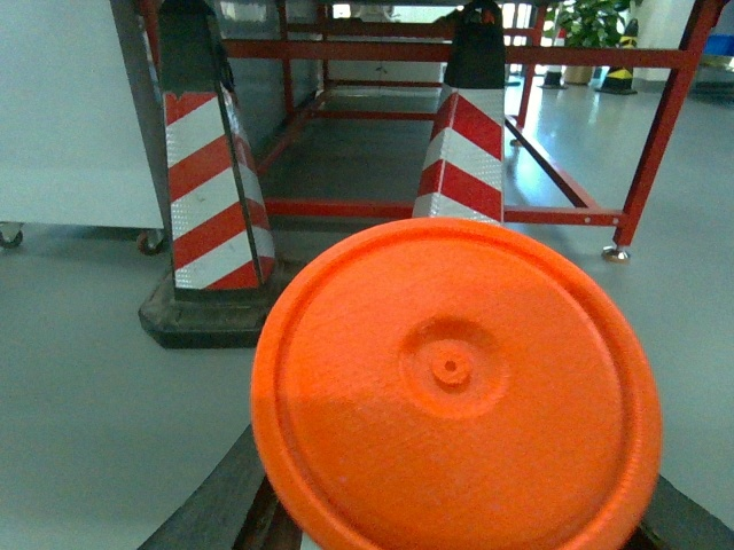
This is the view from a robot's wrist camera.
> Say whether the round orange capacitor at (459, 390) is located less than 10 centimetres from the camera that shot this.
Yes
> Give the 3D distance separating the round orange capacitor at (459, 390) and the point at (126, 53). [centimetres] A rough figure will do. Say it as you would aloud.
One hundred thirty centimetres
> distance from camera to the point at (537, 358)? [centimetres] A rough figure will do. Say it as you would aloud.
Six centimetres
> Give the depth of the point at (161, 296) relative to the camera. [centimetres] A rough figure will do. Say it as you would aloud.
One hundred five centimetres
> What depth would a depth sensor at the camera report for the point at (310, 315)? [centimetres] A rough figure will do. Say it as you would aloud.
Six centimetres
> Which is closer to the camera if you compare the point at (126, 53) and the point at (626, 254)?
The point at (126, 53)
